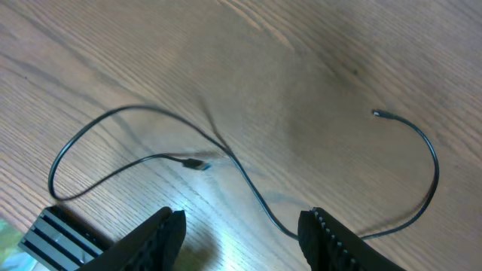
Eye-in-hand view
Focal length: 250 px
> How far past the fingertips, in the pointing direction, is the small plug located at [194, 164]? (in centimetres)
23.0 cm.
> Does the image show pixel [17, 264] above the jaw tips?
No.
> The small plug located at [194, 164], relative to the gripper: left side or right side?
Left.
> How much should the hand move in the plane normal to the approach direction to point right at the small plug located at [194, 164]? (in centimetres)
Left: 7.0 cm / down: 12.2 cm.
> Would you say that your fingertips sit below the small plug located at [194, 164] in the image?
Yes.
